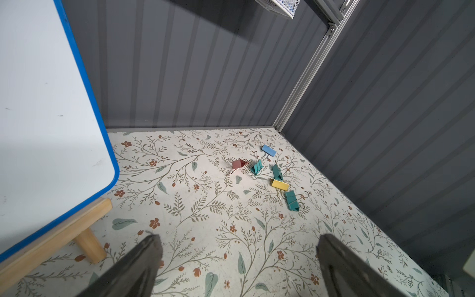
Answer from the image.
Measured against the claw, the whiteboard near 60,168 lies left.
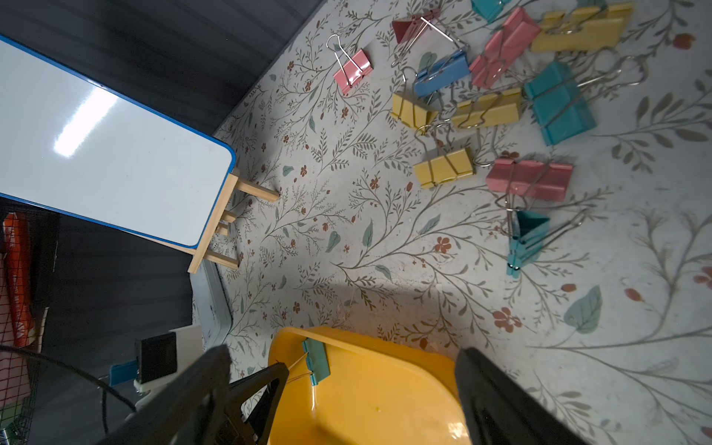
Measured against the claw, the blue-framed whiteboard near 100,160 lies left.
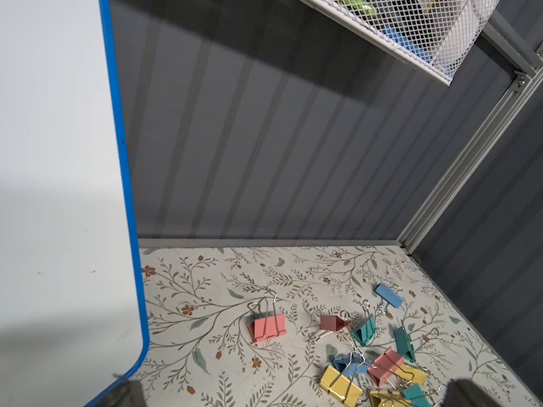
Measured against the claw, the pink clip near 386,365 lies right.
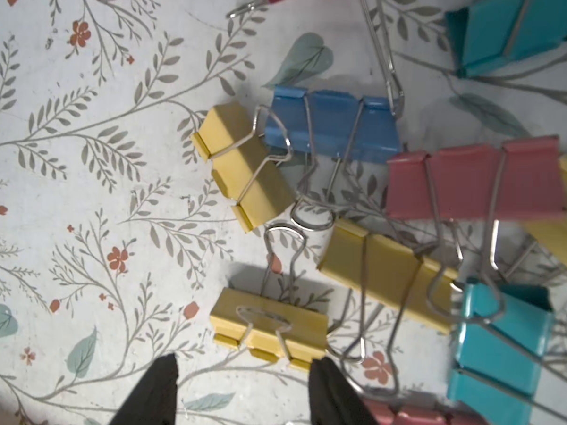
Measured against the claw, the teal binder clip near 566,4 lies right.
